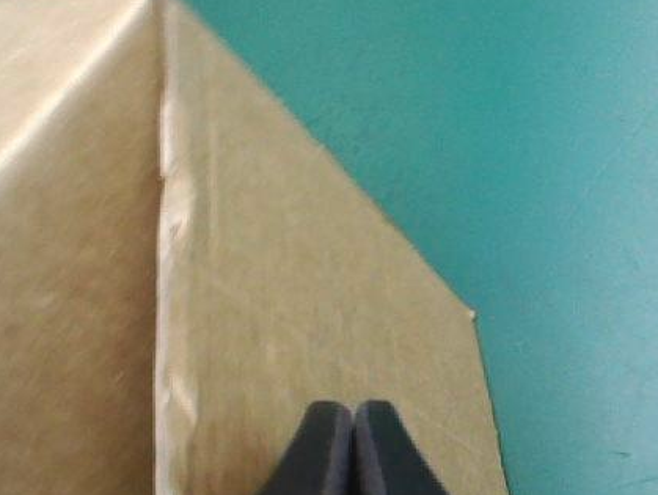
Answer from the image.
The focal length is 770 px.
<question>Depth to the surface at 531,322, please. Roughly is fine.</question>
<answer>27 cm</answer>
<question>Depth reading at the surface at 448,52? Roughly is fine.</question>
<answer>33 cm</answer>
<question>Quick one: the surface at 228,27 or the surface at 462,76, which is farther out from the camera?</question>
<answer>the surface at 228,27</answer>
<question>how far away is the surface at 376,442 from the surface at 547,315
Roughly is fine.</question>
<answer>18 cm</answer>
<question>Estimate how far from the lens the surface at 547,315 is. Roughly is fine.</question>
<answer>27 cm</answer>
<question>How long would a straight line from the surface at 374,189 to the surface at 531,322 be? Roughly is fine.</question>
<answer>9 cm</answer>
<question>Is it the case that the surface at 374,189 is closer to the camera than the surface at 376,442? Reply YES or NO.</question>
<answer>NO</answer>
